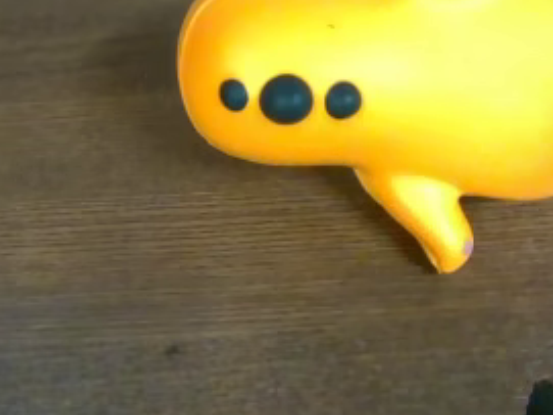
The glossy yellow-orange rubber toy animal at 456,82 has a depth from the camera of 177 mm.
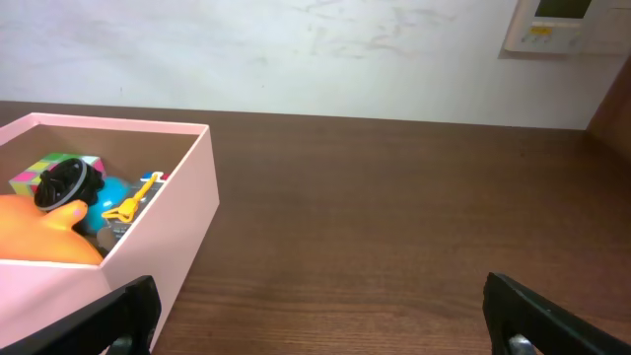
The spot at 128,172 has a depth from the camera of 355 mm.
